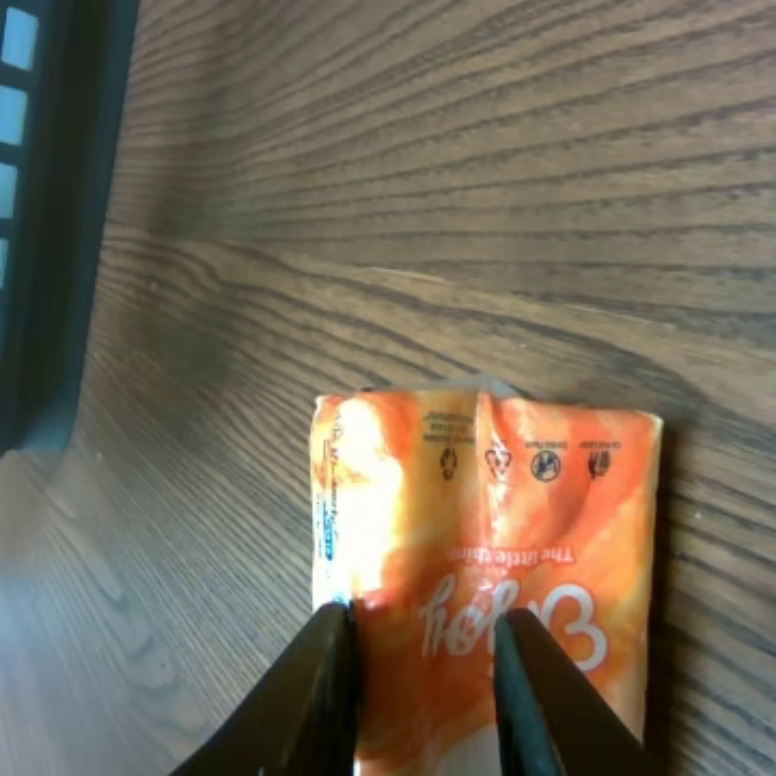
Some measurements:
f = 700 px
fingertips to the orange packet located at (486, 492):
2.1 centimeters
